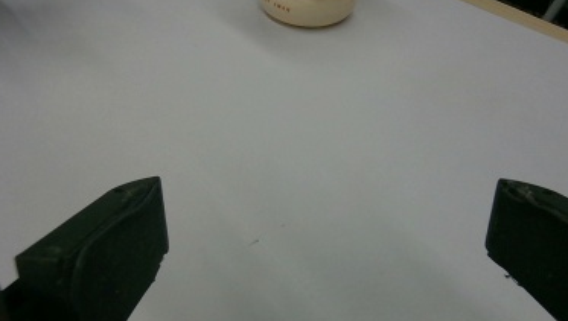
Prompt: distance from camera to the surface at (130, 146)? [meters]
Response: about 0.224 m

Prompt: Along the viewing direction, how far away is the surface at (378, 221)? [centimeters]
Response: about 19.2 cm

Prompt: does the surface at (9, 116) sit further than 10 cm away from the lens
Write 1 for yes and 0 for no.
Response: 1

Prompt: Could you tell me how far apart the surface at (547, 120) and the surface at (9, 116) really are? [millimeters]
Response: about 402 mm

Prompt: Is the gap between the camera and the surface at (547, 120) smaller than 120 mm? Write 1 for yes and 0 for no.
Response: 0

